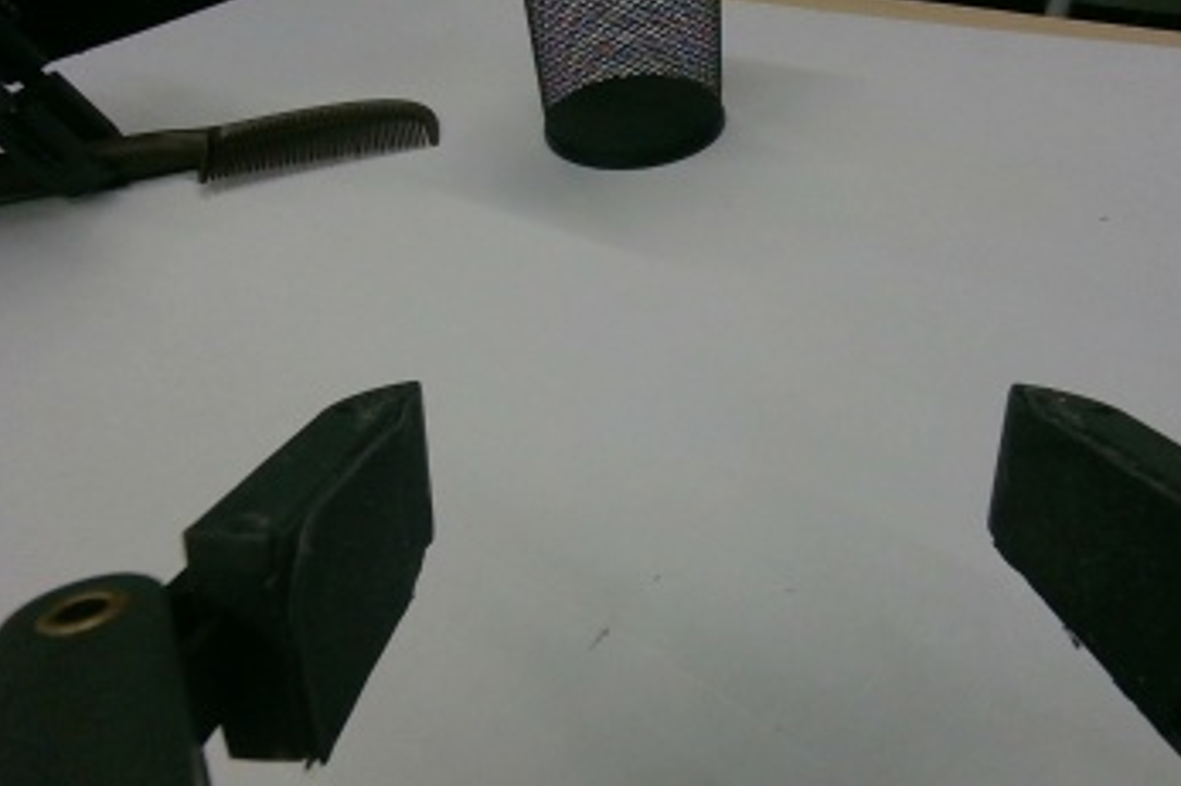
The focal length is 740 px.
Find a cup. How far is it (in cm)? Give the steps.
Pixel: (621, 52)
Edges: (534, 70), (718, 66)
Size in the image = sqrt((718 - 534)**2 + (70 - 66)**2) = 184 px
Physical size ~ 7.6 cm
Distance from the camera = focal length * physical size / size in the image = 740 * 7.6 / 184 = 30.6 cm
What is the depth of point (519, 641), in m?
0.167
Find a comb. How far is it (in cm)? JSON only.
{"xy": [318, 134], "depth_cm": 34.5}
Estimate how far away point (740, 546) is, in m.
0.180
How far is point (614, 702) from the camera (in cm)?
15.5
